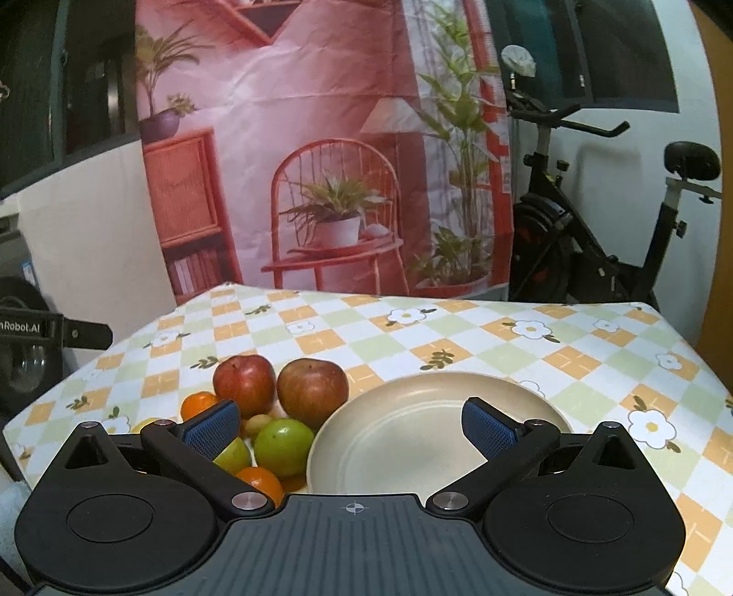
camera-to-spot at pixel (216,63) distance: 0.703 m
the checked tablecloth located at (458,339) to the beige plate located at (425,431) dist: 0.178 m
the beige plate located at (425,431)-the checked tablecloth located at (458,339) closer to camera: The beige plate
